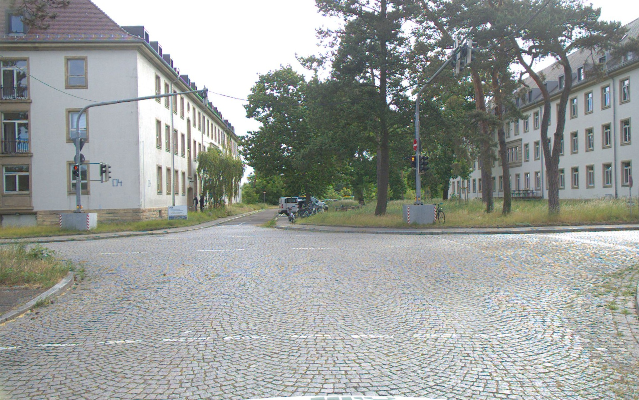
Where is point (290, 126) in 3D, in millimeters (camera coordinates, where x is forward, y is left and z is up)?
(43967, 2831, 5509)

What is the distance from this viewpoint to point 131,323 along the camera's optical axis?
22.7 feet

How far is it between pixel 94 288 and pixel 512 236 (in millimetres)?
14924

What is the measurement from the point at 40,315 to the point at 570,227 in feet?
72.3

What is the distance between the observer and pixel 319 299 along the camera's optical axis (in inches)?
325

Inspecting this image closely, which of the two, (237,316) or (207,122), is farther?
(207,122)

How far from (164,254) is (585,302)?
1199 centimetres

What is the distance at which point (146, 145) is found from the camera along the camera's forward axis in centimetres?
3904

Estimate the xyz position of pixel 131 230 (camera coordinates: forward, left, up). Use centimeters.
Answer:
(2945, 1059, -174)

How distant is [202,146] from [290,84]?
17.9 meters

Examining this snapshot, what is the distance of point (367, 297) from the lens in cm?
846

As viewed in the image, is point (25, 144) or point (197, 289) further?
point (25, 144)

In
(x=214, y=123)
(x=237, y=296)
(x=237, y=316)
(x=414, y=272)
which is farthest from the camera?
(x=214, y=123)

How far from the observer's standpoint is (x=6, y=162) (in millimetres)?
36947

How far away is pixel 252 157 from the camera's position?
46.7 meters

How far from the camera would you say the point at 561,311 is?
7356 millimetres

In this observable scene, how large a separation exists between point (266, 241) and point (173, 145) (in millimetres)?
30164

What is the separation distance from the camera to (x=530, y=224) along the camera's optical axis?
2522 cm

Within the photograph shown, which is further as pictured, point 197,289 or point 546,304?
point 197,289

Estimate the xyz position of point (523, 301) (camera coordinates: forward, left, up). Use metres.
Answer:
(8.02, -2.97, -1.48)

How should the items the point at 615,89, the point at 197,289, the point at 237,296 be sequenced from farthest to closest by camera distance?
the point at 615,89 → the point at 197,289 → the point at 237,296

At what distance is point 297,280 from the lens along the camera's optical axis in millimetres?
10281

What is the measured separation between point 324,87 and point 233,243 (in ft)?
46.3
